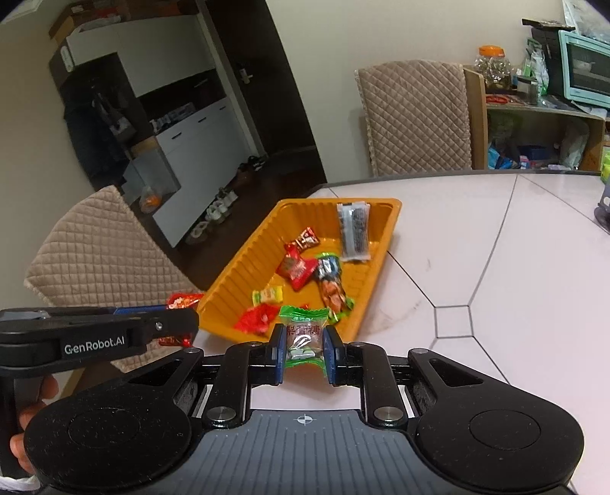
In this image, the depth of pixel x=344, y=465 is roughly 42 millimeters.
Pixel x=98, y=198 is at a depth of 712 millimeters.
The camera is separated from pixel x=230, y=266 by 403 millimeters.
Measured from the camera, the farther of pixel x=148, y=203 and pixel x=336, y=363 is pixel x=148, y=203.
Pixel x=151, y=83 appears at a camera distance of 1711 millimeters.
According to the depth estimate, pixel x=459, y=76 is 783 millimeters from the camera.
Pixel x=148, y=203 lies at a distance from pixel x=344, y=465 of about 2300 millimeters.
